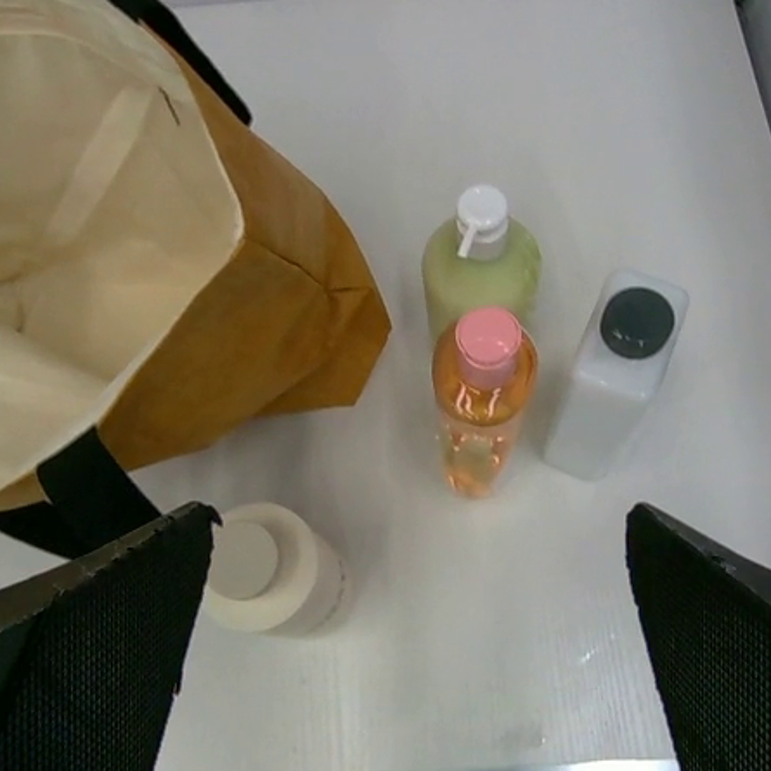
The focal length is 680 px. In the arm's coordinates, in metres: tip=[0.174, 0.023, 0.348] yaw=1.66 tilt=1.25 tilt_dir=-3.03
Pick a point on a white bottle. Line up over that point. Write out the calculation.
White bottle: pixel (622, 362)
Going straight down, the gripper lands at: (451, 636)
Error right in the picture ≈ 0.093 m
Error up in the picture ≈ 0.120 m
Picture right, in the arm's axes = (cos(yaw), sin(yaw)) = (cos(1.66), sin(1.66)) = (-0.089, 0.996)
Picture up, in the arm's axes = (-sin(yaw), cos(yaw)) = (-0.996, -0.089)
Move = error right × picture right + error up × picture up = 0.093 × (-0.089, 0.996) + 0.120 × (-0.996, -0.089) = (-0.128, 0.082) m
Target = tip + move = (0.174, 0.023) + (-0.128, 0.082) = (0.046, 0.105) m
Length of the move = √((-0.128)² + 0.082²) = 0.152 m
Lined up to begin with (within 0.02 m)? 0.152 ≥ 0.02, so no
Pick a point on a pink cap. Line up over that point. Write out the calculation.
Pink cap: pixel (487, 333)
Going straight down, the gripper lands at: (451, 636)
Error right in the picture ≈ 0.023 m
Error up in the picture ≈ 0.117 m
Picture right, in the arm's axes = (cos(yaw), sin(yaw)) = (cos(1.66), sin(1.66)) = (-0.089, 0.996)
Picture up, in the arm's axes = (-sin(yaw), cos(yaw)) = (-0.996, -0.089)
Move = error right × picture right + error up × picture up = 0.023 × (-0.089, 0.996) + 0.117 × (-0.996, -0.089) = (-0.119, 0.012) m
Target = tip + move = (0.174, 0.023) + (-0.119, 0.012) = (0.055, 0.035) m
Length of the move = √((-0.119)² + 0.012²) = 0.120 m
Lined up to begin with (within 0.02 m)? 0.120 ≥ 0.02, so no
